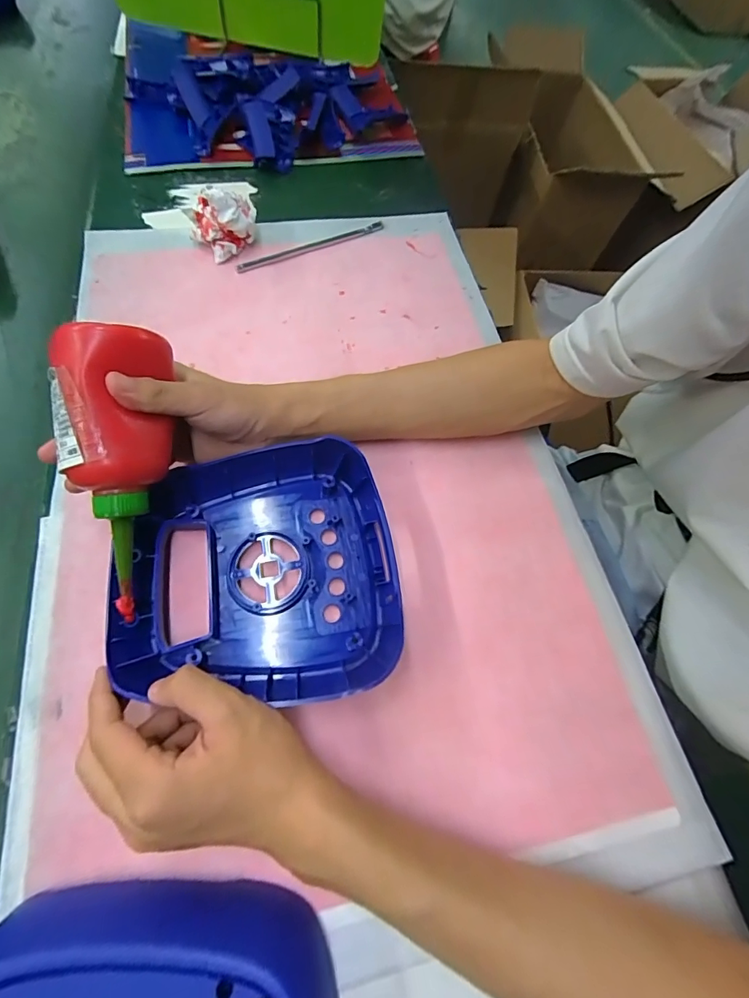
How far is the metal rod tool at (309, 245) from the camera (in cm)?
49.0
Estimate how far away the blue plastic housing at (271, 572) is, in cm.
30.8
